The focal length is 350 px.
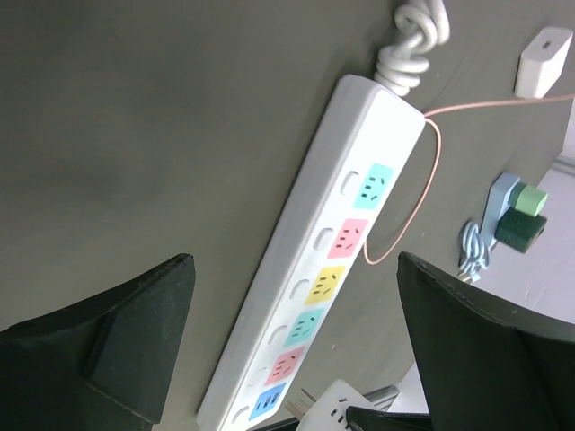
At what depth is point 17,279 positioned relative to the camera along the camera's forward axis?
0.485 feet

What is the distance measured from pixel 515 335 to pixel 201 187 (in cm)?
15.6

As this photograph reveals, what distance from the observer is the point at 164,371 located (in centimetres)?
11.7

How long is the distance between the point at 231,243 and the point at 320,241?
0.192 feet

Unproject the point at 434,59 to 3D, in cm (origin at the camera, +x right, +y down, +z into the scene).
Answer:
(11.4, -12.5, 27.9)

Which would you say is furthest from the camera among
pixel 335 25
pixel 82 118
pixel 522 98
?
pixel 522 98

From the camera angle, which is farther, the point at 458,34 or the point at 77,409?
the point at 458,34

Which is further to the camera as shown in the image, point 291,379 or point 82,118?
point 291,379

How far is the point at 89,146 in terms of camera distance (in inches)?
5.57

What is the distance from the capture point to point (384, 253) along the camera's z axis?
40.1cm

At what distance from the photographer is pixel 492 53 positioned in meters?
0.342

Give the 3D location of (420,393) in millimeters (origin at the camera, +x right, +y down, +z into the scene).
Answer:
(337, 467, 915)

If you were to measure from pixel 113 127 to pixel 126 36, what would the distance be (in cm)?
3.5

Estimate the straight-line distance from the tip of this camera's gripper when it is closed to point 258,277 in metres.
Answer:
0.105

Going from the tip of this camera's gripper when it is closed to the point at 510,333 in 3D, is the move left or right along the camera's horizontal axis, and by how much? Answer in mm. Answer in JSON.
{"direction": "right", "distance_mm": 43}

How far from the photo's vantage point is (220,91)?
0.551 feet

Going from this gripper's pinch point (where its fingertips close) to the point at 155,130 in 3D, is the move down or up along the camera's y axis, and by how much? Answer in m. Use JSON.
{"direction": "up", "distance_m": 0.057}

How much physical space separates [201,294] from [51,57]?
0.505 feet

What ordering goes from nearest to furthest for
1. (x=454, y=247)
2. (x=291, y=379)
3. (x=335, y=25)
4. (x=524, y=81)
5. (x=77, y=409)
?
(x=77, y=409) < (x=335, y=25) < (x=291, y=379) < (x=524, y=81) < (x=454, y=247)

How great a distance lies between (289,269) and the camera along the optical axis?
0.761 feet

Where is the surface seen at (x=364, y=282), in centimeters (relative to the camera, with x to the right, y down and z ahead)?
(8.3, 7.6, 40.3)

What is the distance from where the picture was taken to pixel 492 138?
46.4 centimetres

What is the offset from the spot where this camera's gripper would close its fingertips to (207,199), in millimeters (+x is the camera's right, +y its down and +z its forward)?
(-48, -28, 45)

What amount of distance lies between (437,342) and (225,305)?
17.5 cm

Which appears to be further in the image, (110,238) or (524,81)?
(524,81)

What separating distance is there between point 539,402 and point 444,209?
1.431 ft

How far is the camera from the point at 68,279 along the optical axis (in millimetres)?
163
